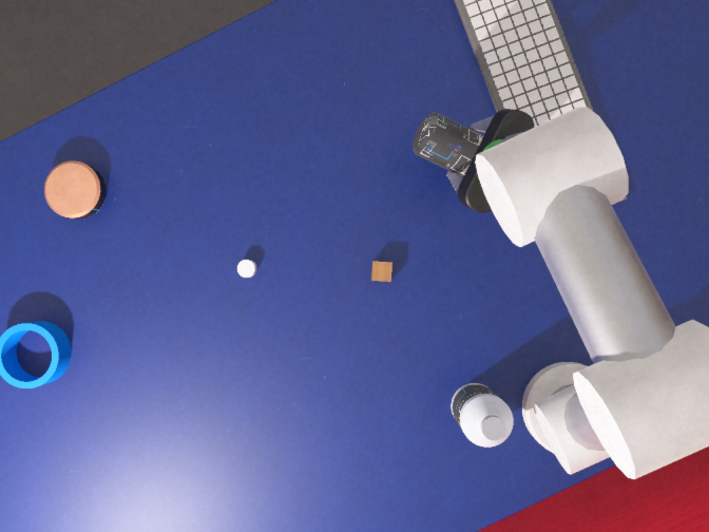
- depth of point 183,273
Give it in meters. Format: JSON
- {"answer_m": 1.113}
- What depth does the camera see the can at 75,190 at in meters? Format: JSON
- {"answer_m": 1.081}
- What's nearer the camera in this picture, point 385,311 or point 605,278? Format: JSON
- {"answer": "point 605,278"}
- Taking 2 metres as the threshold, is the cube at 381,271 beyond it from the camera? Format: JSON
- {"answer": false}
